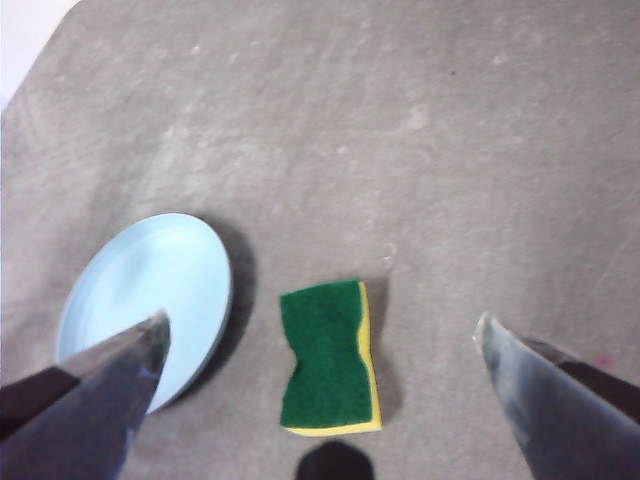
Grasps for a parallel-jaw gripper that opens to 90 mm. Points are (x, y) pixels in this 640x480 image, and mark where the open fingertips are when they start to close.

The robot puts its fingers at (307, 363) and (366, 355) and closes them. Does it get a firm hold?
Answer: No

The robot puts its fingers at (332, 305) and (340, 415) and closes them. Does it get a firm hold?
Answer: No

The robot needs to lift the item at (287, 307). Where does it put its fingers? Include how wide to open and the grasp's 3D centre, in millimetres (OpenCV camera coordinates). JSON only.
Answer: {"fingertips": [[288, 367], [388, 351]], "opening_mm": 82, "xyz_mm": [6, 91, 339]}

